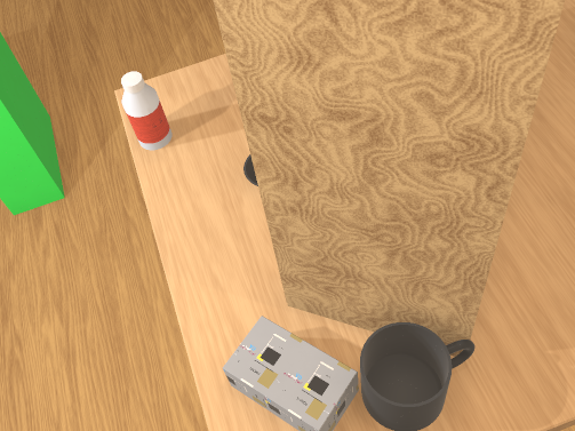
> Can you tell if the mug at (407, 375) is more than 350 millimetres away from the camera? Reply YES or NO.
YES
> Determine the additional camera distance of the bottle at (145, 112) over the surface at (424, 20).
524 millimetres behind.
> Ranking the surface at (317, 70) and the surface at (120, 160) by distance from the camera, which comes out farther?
the surface at (120, 160)
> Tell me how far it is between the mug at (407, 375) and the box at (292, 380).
~136 millimetres
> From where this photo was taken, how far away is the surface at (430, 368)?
About 726 millimetres.
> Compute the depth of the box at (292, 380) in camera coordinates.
682 millimetres or so.
